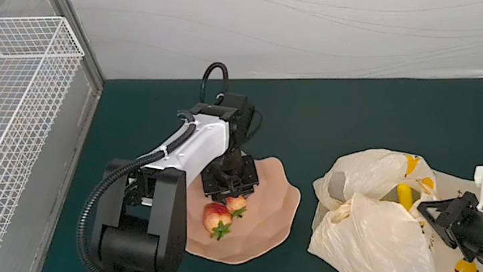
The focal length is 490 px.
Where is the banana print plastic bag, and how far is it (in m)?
(370, 221), 0.764 m
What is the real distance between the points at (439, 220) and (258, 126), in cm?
37.1
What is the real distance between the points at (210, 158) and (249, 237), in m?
0.304
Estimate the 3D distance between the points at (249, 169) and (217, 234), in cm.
14.5
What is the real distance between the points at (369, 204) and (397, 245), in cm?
8.0
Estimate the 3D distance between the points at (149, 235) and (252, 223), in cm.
44.2
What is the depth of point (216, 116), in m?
0.738
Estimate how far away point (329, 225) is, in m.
0.825
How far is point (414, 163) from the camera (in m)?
0.906
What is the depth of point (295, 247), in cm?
88.8
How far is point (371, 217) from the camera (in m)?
0.762
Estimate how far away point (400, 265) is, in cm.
76.8
